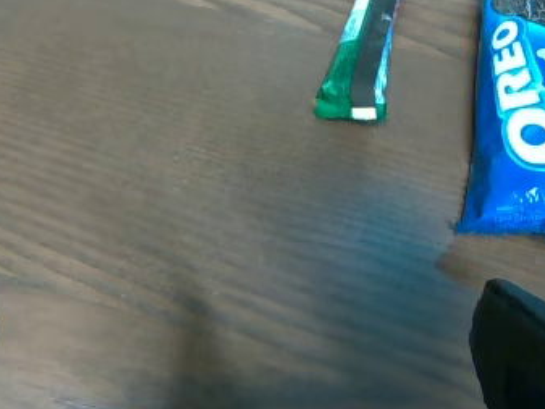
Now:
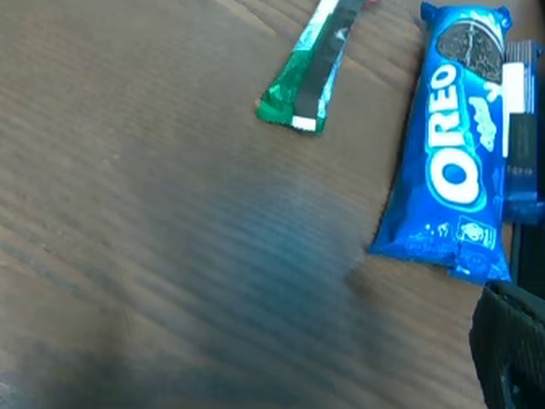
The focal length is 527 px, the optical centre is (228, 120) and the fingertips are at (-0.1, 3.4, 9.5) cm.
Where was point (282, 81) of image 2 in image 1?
[334, 76]
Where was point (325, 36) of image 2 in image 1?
[370, 21]
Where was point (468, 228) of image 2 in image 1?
out of view
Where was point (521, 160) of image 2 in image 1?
out of view
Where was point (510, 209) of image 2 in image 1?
out of view
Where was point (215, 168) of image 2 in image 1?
[282, 175]
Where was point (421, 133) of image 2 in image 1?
[491, 98]
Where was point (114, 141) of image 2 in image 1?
[180, 167]
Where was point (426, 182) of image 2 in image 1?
[506, 148]
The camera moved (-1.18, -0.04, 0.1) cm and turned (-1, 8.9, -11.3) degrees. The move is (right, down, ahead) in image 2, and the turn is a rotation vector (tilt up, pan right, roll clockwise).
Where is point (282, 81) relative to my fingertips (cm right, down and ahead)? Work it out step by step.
In image 1: (334, 76)
Lens distortion: small
With the camera's turn undone = (334, 76) rotated by (1, -8.9, 11.3) degrees = (259, 81)
Shift in x = 259 - 282 = -23 px
Pixels from centre = 259 - 228 = 31 px
Depth = (focal length * move right - pixels from centre * move ahead) / shift = (527 * (-1.18) - 31 * 0.1) / (-23) = (-621.86 - 3.1) / (-23) = -624.96 / (-23) = 27.2 cm
Right of the camera = (x - centre x) * depth / focal length = (282 - 228) * 27.2 / 527 = 2.8 cm
Down from the camera = (y - centre y) * depth / focal length = (81 - 120) * 27.2 / 527 = -2.0 cm
From the fingertips = (right, down, depth) - fingertips = (2.8, -2.0, 27.2) - (-0.1, 3.4, 9.5) = (2.9, -5.4, 17.7) cm
Is that point where the fingertips would close? no
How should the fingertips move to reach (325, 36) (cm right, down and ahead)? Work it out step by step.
In image 1: (370, 21)
Lens distortion: small
With the camera's turn undone = (370, 21) rotated by (1, -8.9, 11.3) degrees = (303, 36)
Shift in x = 303 - 325 = -22 px
Pixels from centre = 303 - 228 = 75 px
Depth = (focal length * move right - pixels from centre * move ahead) / shift = (527 * (-1.18) - 75 * 0.1) / (-22) = (-621.86 - 7.5) / (-22) = -629.36 / (-22) = 28.6 cm
Right of the camera = (x - centre x) * depth / focal length = (325 - 228) * 28.6 / 527 = 5.3 cm
Down from the camera = (y - centre y) * depth / focal length = (36 - 120) * 28.6 / 527 = -4.6 cm
From the fingertips = (right, down, depth) - fingertips = (5.3, -4.6, 28.6) - (-0.1, 3.4, 9.5) = (5.4, -8.0, 19.1) cm
Is that point where the fingertips would close? no
